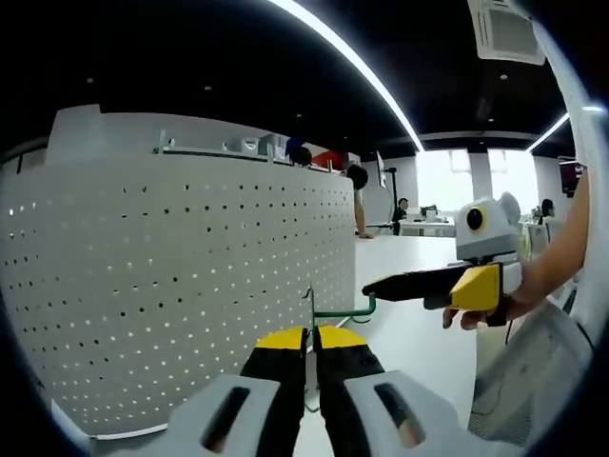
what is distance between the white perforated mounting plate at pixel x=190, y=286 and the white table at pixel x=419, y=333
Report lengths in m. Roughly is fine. About 0.48 metres apart.
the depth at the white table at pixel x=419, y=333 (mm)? 384 millimetres from the camera.
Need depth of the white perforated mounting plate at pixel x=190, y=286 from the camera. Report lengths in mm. Close to 205 millimetres.
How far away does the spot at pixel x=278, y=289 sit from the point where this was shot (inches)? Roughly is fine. Roughly 12 inches from the viewpoint.
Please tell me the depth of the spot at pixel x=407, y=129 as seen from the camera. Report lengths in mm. 3129 millimetres from the camera.
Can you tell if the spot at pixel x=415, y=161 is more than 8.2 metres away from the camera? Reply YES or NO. NO
